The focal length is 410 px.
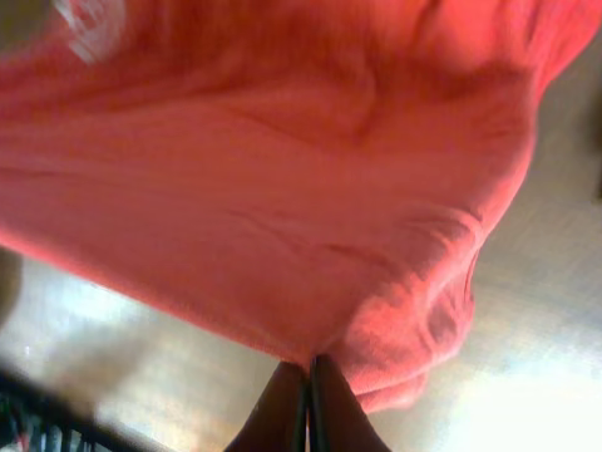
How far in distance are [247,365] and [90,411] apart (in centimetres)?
25.3

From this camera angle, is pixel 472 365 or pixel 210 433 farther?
pixel 210 433

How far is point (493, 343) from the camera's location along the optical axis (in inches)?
13.49

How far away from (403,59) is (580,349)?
26.8 centimetres

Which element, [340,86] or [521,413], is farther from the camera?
[521,413]

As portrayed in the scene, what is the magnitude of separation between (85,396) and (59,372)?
0.167 feet

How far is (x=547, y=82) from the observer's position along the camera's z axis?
303 mm

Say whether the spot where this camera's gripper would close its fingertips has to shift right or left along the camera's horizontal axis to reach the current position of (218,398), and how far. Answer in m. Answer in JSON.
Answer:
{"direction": "left", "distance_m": 0.092}

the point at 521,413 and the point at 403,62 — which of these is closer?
the point at 403,62

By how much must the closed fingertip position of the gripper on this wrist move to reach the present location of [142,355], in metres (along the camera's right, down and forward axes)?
(-0.190, 0.120, 0.391)

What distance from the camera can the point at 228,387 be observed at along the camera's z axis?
44.5 cm

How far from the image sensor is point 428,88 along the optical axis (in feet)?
0.976

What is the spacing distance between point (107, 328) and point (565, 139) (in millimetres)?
518

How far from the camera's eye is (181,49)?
1.084 feet

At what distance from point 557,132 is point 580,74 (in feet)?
0.145

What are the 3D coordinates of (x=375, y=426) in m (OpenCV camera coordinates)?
(0.072, 0.192, 0.389)

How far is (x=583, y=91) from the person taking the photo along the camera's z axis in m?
0.301

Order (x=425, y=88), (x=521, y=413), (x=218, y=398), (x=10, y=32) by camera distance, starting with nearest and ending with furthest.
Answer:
(x=425, y=88) < (x=521, y=413) < (x=218, y=398) < (x=10, y=32)

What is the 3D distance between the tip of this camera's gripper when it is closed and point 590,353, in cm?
32.6

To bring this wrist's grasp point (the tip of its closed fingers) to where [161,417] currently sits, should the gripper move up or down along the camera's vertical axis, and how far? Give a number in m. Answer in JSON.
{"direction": "down", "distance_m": 0.194}

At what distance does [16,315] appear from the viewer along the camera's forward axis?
558 mm

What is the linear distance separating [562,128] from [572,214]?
6.7 centimetres

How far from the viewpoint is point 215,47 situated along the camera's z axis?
0.326 metres

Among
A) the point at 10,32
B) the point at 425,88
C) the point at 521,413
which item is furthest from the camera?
the point at 10,32

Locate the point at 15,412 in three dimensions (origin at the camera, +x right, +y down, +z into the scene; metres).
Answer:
(-0.382, 0.249, 0.545)

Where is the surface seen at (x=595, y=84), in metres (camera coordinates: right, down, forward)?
(0.220, -0.106, 0.298)

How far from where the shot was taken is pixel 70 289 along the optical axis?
1.689ft
